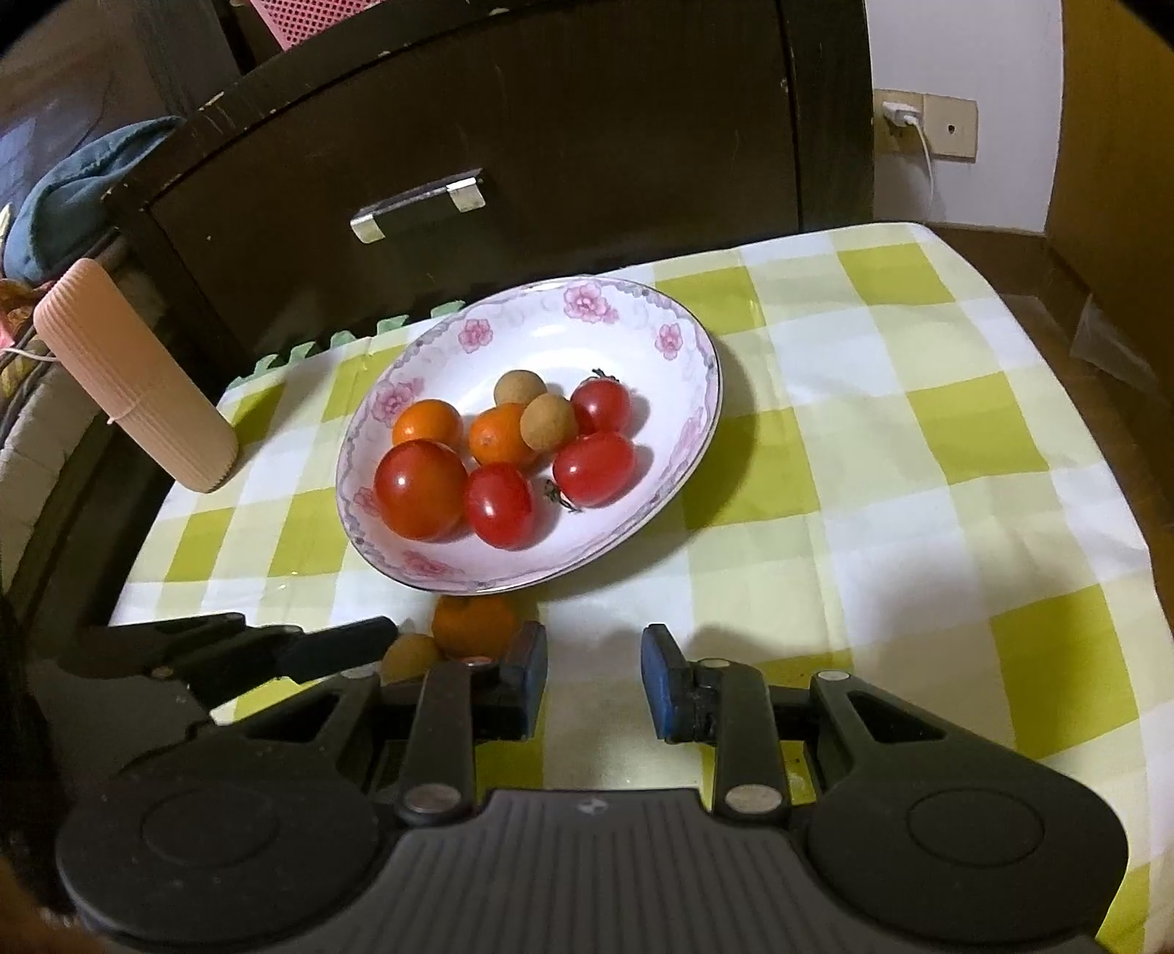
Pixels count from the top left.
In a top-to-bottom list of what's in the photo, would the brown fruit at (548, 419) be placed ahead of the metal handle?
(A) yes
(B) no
(B) no
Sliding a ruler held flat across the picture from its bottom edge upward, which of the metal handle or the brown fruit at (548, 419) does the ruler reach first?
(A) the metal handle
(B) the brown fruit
(B) the brown fruit
